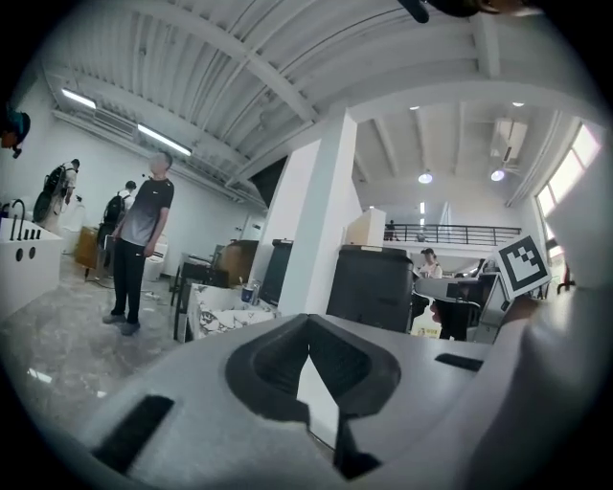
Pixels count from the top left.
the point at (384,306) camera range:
0.76 metres.
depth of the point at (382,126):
4.15 metres.
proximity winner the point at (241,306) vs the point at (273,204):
The point at (241,306).
